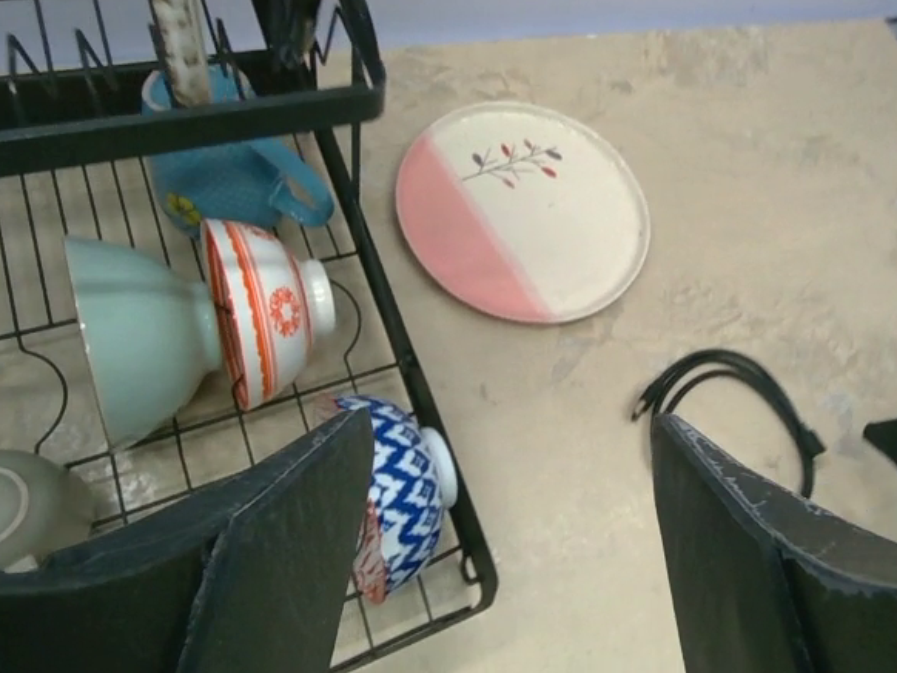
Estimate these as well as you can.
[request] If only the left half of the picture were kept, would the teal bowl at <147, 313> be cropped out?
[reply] no
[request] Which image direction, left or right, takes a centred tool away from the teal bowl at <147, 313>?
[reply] right
